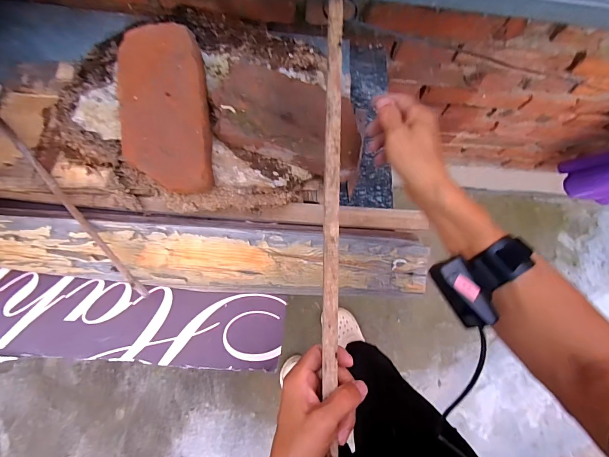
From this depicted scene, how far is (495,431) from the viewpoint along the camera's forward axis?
1282mm

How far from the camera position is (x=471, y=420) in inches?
50.17

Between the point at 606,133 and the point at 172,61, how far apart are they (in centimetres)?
113.4

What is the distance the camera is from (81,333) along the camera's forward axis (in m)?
0.462

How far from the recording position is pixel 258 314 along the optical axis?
50.5 cm

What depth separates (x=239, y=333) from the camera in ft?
1.626

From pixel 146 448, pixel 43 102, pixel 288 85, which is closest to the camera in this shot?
pixel 288 85

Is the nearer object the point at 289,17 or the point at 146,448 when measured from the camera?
the point at 289,17

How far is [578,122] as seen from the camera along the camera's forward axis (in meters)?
0.890

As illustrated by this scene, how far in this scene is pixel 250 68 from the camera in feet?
1.559

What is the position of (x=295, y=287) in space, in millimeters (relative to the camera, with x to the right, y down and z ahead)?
(-14, 89, 510)

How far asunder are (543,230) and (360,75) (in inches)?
49.38

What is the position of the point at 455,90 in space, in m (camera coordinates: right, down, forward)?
(0.355, -0.324, 0.791)

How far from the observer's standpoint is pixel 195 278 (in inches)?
19.34

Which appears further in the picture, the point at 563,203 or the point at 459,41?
the point at 563,203

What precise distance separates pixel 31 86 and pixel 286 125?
1.377ft

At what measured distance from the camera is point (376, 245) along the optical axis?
51.6cm

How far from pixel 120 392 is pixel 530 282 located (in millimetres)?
1329

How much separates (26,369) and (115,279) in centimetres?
106.2

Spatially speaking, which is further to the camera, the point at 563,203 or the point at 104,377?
the point at 563,203

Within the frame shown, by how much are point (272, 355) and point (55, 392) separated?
1125 mm

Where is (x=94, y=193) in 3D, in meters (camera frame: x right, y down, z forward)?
(-0.314, -0.053, 0.501)

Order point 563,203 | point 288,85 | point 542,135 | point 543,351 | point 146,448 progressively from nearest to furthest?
point 543,351 → point 288,85 → point 542,135 → point 146,448 → point 563,203
